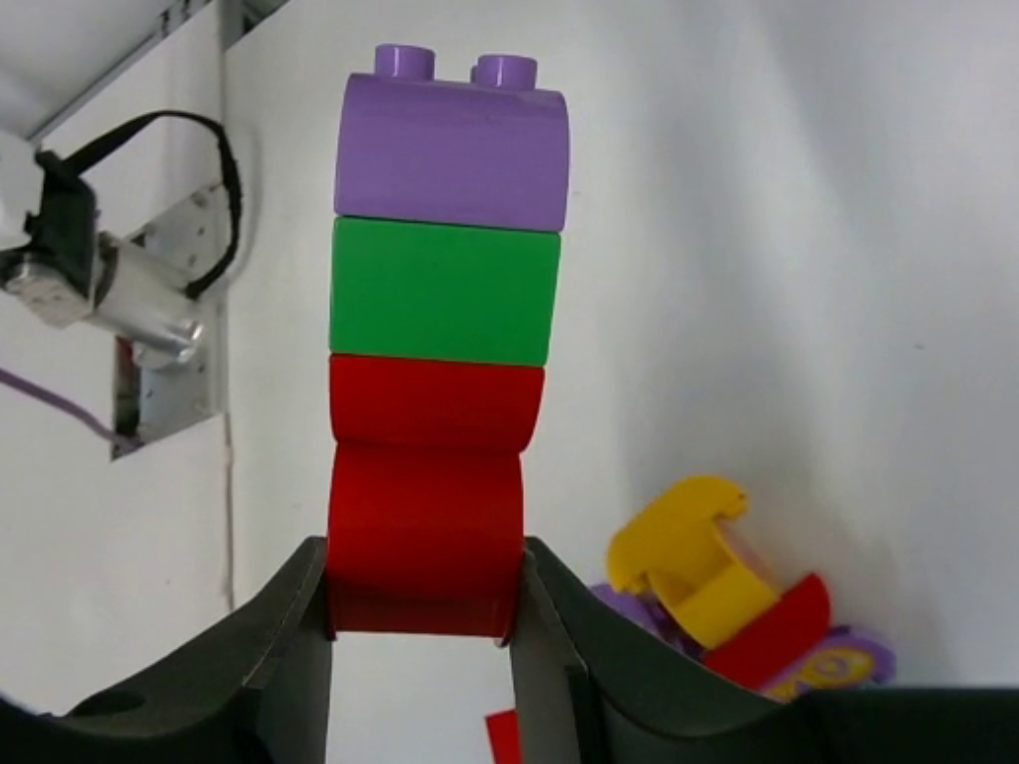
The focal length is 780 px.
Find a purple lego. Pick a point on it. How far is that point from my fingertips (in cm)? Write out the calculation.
Where the fingertips would meet: at (422, 559), depth ≈ 14.9 cm
Purple lego: at (433, 151), depth ≈ 10.4 cm
Ahead = object depth - fingertip depth = 10.4 - 14.9 = -4.5 cm
Right of the fingertips ≈ 0.2 cm
Down from the fingertips ≈ -6.1 cm
Distance = √(ahead² + right² + down²) = √((-4.5)² + 0.2² + (-6.1)²) = 7.6 cm
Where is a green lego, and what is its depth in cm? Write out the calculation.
Position in the image: (419, 289)
Opposite edges: (333, 284), (552, 300)
Size in pixels = √((552 - 333)² + (300 - 284)²) = 220 px
True size ≈ 3.1 cm
Depth = focal length · true size / size in pixels = 780 · 3.1 / 220 = 11.0 cm
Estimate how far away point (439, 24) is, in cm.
51.9
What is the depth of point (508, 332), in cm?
11.2
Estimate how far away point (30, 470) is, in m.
0.68
